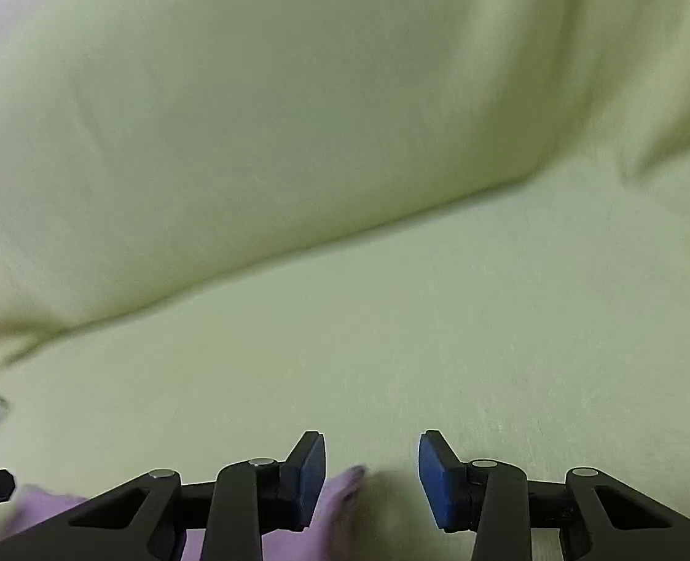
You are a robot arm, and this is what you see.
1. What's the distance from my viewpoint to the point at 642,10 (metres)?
0.333 metres
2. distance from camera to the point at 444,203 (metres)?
0.481 metres
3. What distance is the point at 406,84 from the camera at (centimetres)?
41.9 centimetres
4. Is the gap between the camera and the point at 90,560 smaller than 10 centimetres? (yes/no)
Yes
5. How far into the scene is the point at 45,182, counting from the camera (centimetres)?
50.1 centimetres
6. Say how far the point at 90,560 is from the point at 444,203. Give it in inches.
18.5 inches
